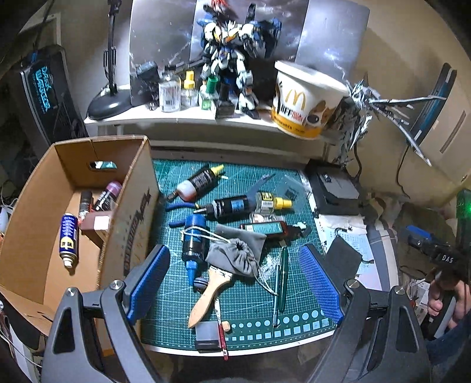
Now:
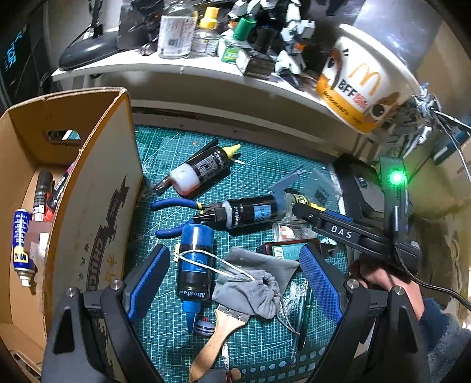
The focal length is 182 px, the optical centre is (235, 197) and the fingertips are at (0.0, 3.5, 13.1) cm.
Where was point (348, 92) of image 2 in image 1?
[287, 112]
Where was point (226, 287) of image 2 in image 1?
[212, 248]
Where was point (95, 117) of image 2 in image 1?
[129, 155]
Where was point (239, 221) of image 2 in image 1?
[222, 212]
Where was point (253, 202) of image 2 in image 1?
[230, 199]
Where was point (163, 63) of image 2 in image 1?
[165, 117]
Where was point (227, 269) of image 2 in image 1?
[213, 237]
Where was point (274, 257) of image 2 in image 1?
[245, 230]
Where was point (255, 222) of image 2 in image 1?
[233, 212]
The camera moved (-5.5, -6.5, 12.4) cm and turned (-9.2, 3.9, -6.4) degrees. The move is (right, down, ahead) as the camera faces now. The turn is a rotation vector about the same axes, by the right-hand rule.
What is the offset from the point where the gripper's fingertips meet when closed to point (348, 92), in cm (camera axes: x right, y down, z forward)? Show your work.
Match in image 1: (287, 112)
Lens distortion: too large to triangulate
Depth ≈ 19.4 cm
Right of the camera ≈ 16.6 cm
Down from the camera ≈ -15.3 cm
From the fingertips = (right, down, depth) − fingertips = (16.6, -15.3, 19.4) − (0.0, 3.5, 13.1) = (16.6, -18.8, 6.3) cm
Would the fingertips close on that exact spot? no
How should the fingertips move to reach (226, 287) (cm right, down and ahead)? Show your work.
Match in image 1: (212, 248)
Lens distortion: too large to triangulate
Depth ≈ 18.3 cm
Right of the camera ≈ -1.0 cm
Down from the camera ≈ 9.8 cm
From the fingertips = (right, down, depth) − fingertips = (-1.0, 9.8, 18.3) − (0.0, 3.5, 13.1) = (-1.0, 6.3, 5.2) cm
Would the fingertips close on that exact spot? no
